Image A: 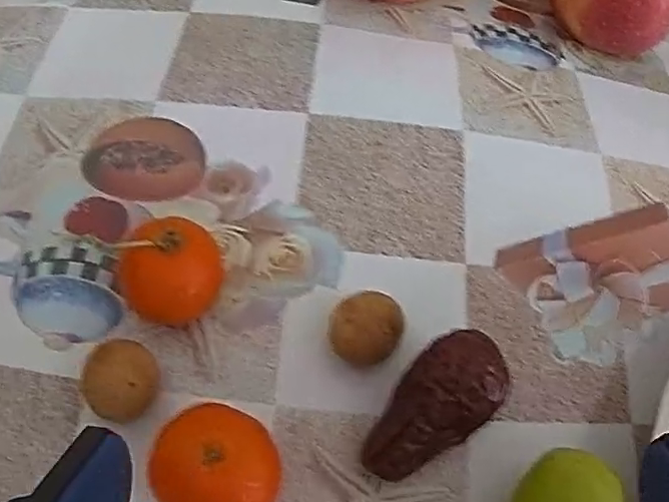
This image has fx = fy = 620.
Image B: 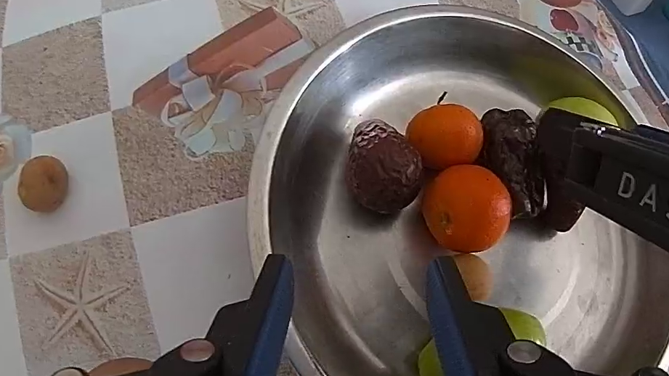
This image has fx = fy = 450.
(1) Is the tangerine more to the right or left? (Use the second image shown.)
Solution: Right
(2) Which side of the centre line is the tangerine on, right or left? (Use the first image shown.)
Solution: Left
